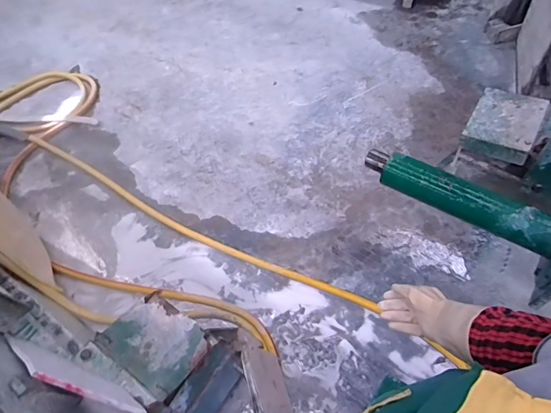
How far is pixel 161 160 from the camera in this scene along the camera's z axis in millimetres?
1843

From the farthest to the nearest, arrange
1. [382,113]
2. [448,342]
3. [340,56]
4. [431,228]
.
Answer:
[340,56]
[382,113]
[431,228]
[448,342]

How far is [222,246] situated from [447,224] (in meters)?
0.897

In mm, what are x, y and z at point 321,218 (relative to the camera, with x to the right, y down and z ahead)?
(191, 50, 1595)

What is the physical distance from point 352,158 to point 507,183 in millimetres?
635

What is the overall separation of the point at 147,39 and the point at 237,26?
20.68 inches

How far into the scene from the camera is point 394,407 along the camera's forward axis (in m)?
0.435

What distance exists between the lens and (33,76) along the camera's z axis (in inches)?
86.88

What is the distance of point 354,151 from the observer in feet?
5.707

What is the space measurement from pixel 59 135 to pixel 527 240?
2016 mm

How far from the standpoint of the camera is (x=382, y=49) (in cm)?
208.5

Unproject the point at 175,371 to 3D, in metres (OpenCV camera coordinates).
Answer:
(-0.249, 0.413, 0.993)

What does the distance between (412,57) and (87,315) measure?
189.8cm

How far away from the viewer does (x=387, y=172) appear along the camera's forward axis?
3.044 ft

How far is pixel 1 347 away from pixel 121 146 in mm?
1159

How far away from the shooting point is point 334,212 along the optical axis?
1602 millimetres

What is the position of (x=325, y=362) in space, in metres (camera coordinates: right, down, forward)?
(0.171, 0.522, 1.296)

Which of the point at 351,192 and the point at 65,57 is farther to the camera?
the point at 65,57

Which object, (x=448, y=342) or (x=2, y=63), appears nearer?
(x=448, y=342)

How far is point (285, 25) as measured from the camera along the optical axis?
2325 mm

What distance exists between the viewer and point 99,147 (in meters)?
1.930

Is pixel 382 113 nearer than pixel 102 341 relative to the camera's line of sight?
No

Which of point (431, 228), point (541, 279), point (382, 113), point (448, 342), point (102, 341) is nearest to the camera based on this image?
point (448, 342)
